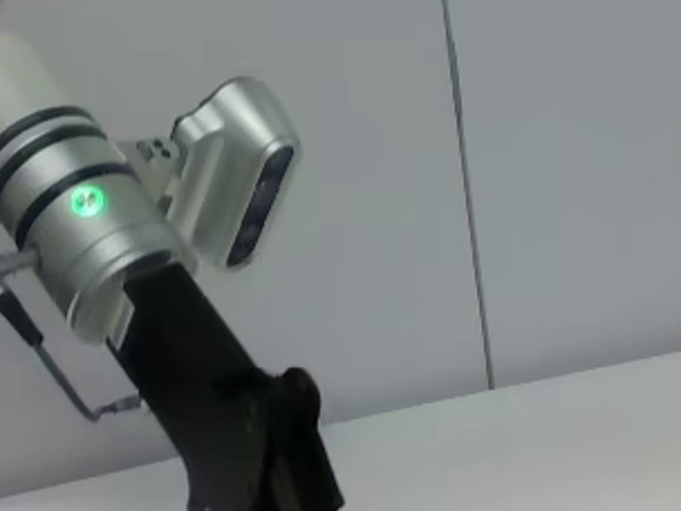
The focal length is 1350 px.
Please estimate how far the surface at x=644, y=357 lies from the surface at x=39, y=498.
1: 42 centimeters
2: 26 centimeters
1: 42 centimeters
Please estimate how far the surface at x=157, y=28 lies from the surface at x=534, y=469.
1: 56 centimeters
2: 34 centimeters
2: 34 centimeters
Please estimate how far the surface at x=155, y=25 lies from the surface at x=384, y=81.
1: 15 centimeters
2: 7 centimeters
1: 15 centimeters
Under 63 centimeters from the camera, the surface at x=39, y=498?
1: No
2: Yes
1: No
Depth check: which is nearer the camera, the surface at x=644, y=357 or the surface at x=164, y=66?
1: the surface at x=164, y=66
2: the surface at x=644, y=357
1: the surface at x=164, y=66
Work out how far the surface at x=384, y=81 is from the camera's viewpoint.
1: 87 centimeters
2: 48 centimeters
3: 158 centimeters
1: 87 centimeters
How far away from the viewer does the surface at x=157, y=28 sit?
1: 261 centimeters
2: 82 centimeters
3: 147 centimeters
2: 82 centimeters
